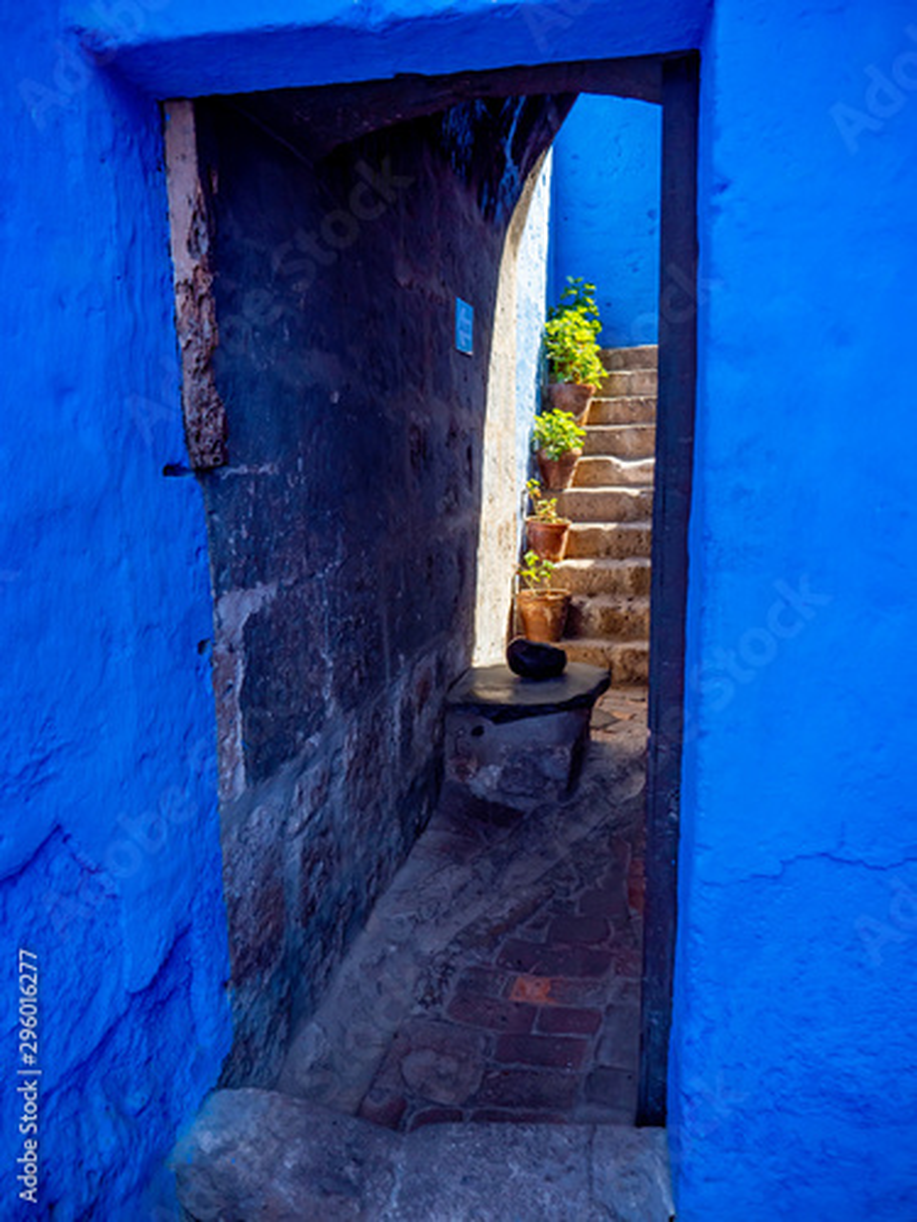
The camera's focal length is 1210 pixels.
the stone doorway width, estimated - 1.14 m
depth to the stone doorway - 2.88 m
length estimate for the stone doorway - 2.36 m
